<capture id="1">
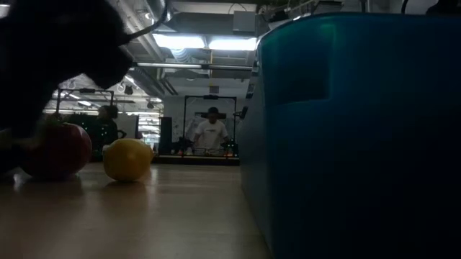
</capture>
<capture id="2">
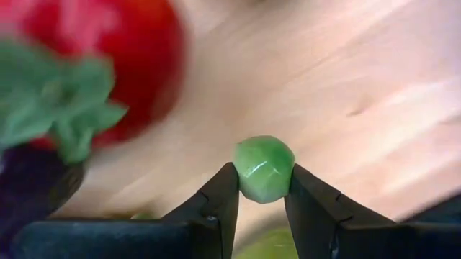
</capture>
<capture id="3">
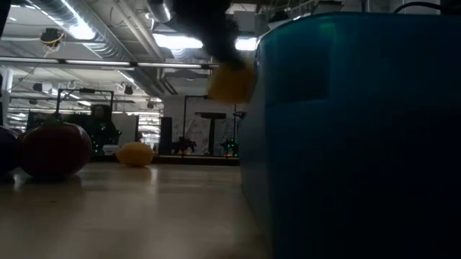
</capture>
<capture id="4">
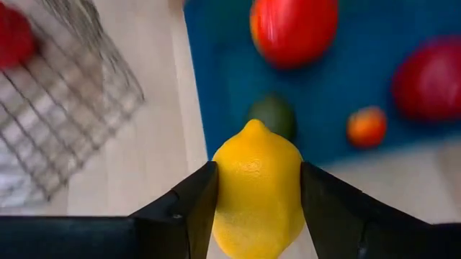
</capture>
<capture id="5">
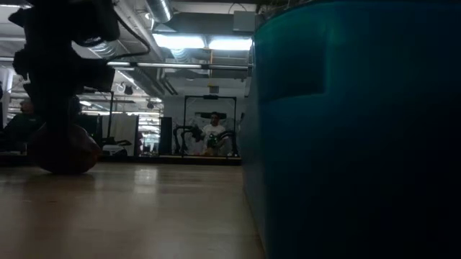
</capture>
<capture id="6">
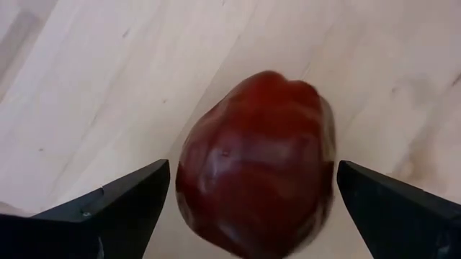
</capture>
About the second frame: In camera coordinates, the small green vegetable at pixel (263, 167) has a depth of 9.2 centimetres.
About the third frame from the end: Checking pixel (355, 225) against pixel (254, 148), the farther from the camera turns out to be pixel (254, 148).
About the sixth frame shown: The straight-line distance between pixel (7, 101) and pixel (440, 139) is 28.7 centimetres.
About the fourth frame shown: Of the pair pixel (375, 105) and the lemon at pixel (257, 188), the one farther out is pixel (375, 105).
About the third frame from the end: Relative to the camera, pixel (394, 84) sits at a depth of 22.2 centimetres.
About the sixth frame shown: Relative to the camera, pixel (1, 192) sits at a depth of 14.1 centimetres.
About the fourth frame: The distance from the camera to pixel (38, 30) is 31.0 centimetres.
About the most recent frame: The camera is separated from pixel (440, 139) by 17.0 centimetres.
